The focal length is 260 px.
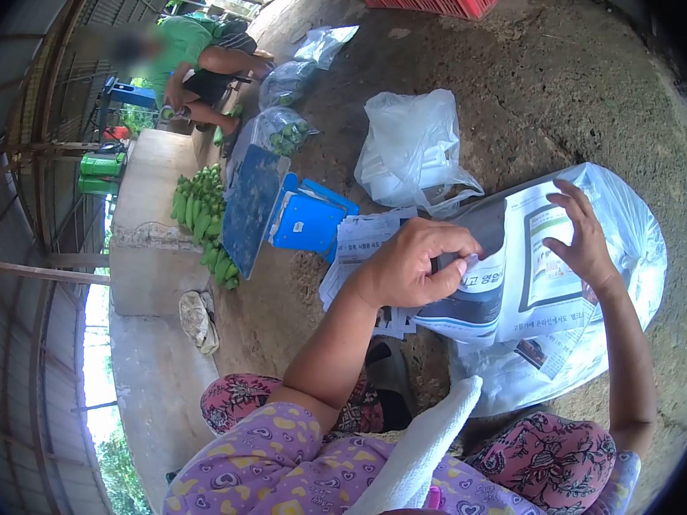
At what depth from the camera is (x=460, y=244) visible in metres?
0.205

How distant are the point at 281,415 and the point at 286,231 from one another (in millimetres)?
467

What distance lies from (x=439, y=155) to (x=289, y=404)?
0.561 meters

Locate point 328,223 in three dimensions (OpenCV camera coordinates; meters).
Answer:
(-0.041, -0.093, 0.722)

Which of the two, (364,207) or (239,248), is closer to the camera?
(239,248)

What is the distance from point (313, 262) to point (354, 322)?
602mm

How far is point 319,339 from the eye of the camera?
0.974 feet

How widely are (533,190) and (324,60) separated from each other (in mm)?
1017

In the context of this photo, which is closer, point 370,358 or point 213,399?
point 213,399

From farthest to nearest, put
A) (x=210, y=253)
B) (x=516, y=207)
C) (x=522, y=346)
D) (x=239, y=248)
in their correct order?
(x=210, y=253) > (x=239, y=248) > (x=522, y=346) > (x=516, y=207)

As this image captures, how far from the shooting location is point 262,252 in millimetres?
1026

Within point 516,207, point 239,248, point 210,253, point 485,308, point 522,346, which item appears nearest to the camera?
point 485,308

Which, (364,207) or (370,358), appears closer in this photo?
(370,358)

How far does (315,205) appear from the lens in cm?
66.6

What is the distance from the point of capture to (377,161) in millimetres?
638

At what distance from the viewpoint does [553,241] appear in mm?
281

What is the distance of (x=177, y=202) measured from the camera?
118.0 cm

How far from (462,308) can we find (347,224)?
493 mm

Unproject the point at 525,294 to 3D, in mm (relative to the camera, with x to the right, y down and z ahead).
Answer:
(314, 63, 373)

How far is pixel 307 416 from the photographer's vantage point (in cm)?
26.1

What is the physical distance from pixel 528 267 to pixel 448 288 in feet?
0.868

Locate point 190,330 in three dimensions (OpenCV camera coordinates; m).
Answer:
(-1.044, 0.505, 1.539)

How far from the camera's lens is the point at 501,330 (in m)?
0.409
